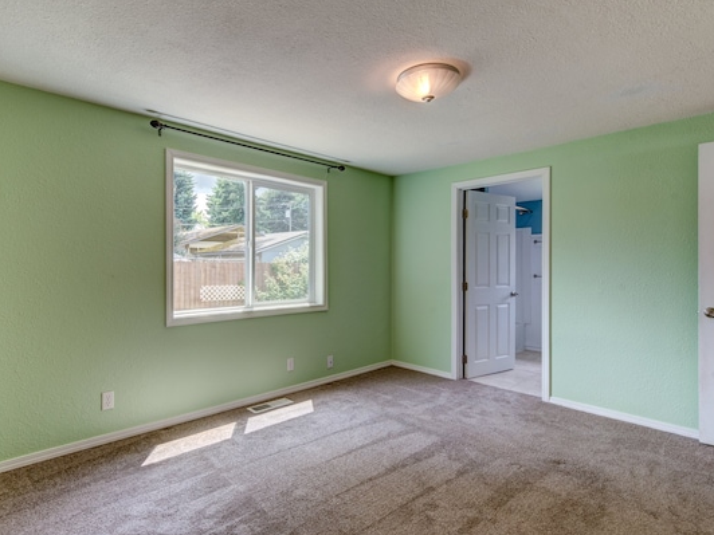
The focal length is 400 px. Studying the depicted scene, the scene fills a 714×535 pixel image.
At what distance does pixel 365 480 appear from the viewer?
2.29m

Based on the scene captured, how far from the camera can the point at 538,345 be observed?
620 cm

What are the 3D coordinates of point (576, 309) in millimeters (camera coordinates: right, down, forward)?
(1942, 375, 3624)

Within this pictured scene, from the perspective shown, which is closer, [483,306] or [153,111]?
[153,111]

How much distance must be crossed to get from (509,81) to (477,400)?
8.83ft

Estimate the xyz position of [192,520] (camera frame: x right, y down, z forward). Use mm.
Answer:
(-810, 1251, 1884)

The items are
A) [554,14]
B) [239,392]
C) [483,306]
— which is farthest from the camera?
[483,306]

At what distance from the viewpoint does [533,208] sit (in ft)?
21.2

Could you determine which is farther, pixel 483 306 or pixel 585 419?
pixel 483 306

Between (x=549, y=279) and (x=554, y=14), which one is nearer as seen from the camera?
(x=554, y=14)

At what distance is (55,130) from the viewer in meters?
2.56

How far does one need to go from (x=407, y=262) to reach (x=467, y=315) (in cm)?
95

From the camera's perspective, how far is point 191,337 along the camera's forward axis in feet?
10.4

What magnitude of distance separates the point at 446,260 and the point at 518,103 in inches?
78.8

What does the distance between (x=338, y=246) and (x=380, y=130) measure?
1445 millimetres

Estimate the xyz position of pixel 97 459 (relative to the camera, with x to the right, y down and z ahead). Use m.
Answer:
(-1.69, 1.25, 2.47)

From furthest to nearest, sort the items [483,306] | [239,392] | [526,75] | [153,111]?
[483,306]
[239,392]
[153,111]
[526,75]

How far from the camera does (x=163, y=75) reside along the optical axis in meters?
2.34

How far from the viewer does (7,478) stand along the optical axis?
2218 mm

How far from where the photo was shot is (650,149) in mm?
3263

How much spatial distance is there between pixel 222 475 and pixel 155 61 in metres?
2.39

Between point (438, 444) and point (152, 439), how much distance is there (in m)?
2.05

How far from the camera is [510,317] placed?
4.99 meters
